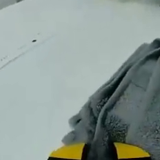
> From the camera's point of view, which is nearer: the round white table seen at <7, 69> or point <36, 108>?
Point <36, 108>
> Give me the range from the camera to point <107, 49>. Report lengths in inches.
9.8 inches
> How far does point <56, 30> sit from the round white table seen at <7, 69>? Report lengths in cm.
15.4 centimetres
